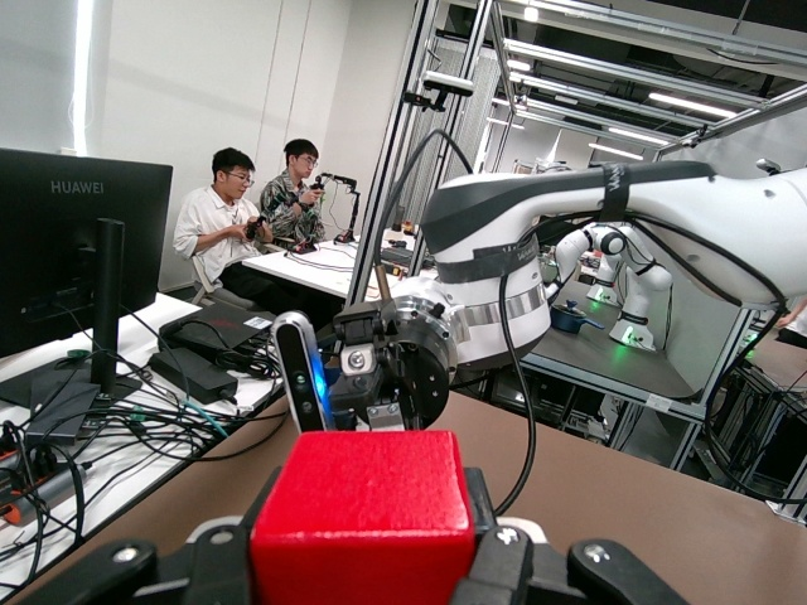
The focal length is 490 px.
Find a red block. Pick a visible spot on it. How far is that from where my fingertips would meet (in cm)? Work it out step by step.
Where the fingertips would meet: at (377, 492), depth ~ 16.4 cm
Red block: at (366, 522), depth ~ 10.9 cm
Ahead = object depth - fingertip depth = 10.9 - 16.4 = -5.5 cm
Right of the fingertips ~ 0.1 cm
Down from the fingertips ~ -1.4 cm
Total distance = sqrt(ahead**2 + right**2 + down**2) = sqrt((-5.5)**2 + 0.1**2 + (-1.4)**2) = 5.7 cm
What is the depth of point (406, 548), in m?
0.105
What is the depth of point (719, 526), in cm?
103.4
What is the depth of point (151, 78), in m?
2.713
